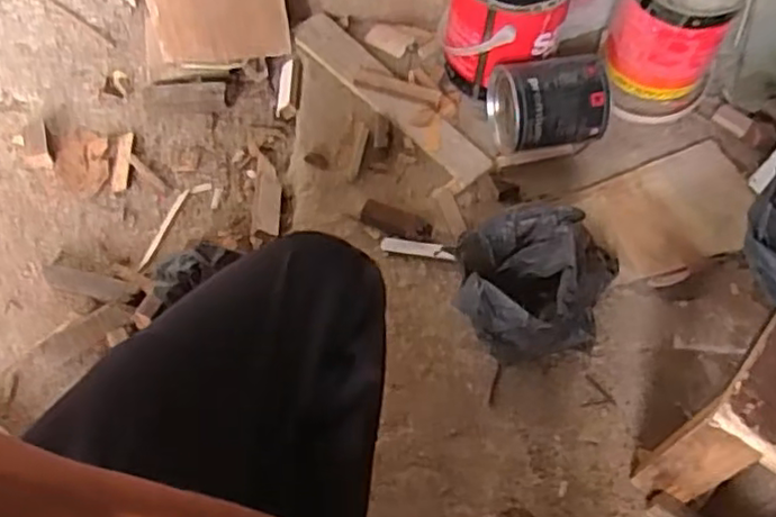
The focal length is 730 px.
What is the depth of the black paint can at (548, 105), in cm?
93.2
